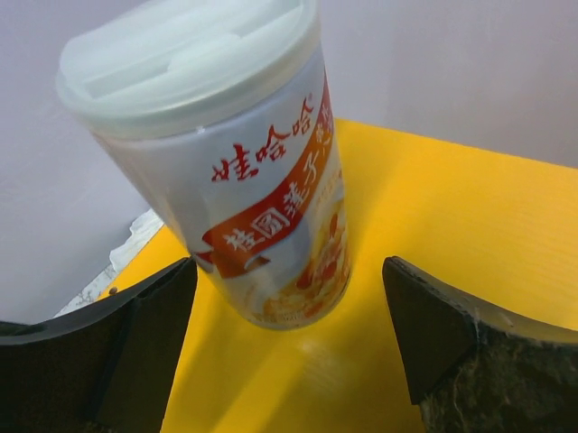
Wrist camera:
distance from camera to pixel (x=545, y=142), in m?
Looks like 0.407 meters.
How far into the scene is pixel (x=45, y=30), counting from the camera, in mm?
Around 496 millimeters.
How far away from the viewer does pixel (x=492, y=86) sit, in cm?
It's 39.7 centimeters away.
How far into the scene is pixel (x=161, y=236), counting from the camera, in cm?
21.0 centimeters from the camera.
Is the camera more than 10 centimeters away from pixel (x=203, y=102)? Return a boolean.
false
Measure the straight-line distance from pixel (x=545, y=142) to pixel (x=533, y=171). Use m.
They're about 0.287 meters apart.
